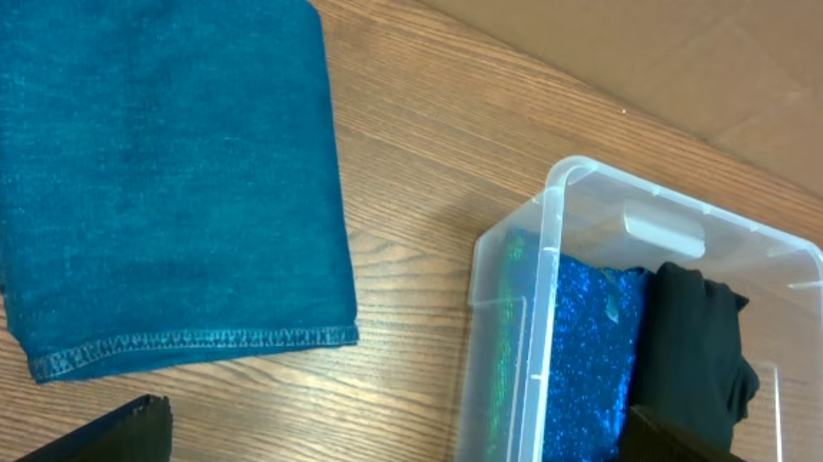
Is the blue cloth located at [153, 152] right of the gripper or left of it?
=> Left
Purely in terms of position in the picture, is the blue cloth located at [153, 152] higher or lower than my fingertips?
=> Higher
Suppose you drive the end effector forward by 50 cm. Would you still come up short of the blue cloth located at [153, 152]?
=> No
